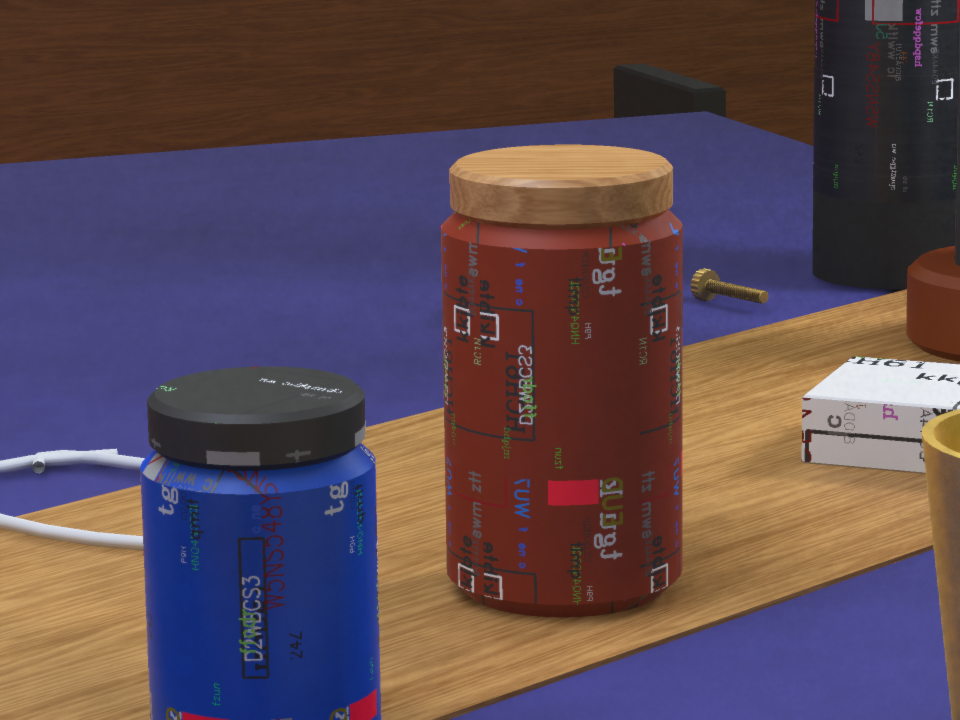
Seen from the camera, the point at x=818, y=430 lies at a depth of 113.0 cm.
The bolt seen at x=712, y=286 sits 140.8 cm from the camera.
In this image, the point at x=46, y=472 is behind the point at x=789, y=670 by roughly 22.6 cm.
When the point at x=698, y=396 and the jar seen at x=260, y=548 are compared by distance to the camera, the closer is the jar seen at x=260, y=548.
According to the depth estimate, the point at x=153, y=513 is 82.3 cm from the camera.
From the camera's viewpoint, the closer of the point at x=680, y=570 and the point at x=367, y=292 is the point at x=680, y=570.
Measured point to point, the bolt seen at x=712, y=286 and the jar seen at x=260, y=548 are 62.5 cm apart.
